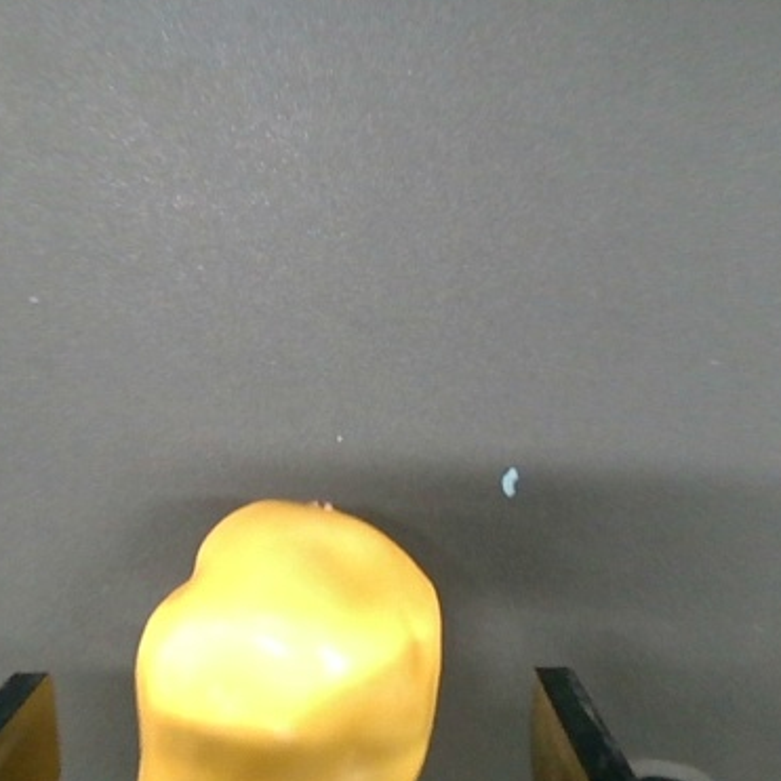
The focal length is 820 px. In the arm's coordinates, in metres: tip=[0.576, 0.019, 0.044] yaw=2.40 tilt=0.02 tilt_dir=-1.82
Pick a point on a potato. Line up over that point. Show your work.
Potato: at (291, 721)
Going straight down, the gripper lands at: (296, 723)
Gap right in the picture ≈ 0.000 m
Gap up in the picture ≈ 0.006 m
Picture right, in the arm's axes = (cos(yaw), sin(yaw)) = (cos(2.40), sin(2.40)) = (-0.737, 0.675)
Picture up, in the arm's axes = (-sin(yaw), cos(yaw)) = (-0.675, -0.737)
Move = gap right × picture right + gap up × picture up = 0.000 × (-0.737, 0.675) + 0.006 × (-0.675, -0.737) = (-0.004, -0.004) m
Target = tip + move = (0.576, 0.019) + (-0.004, -0.004) = (0.572, 0.015) m
Distance to move = √((-0.004)² + (-0.004)²) = 0.006 m
Lined up before the move (within 0.02 m)? 0.006 < 0.02, so yes
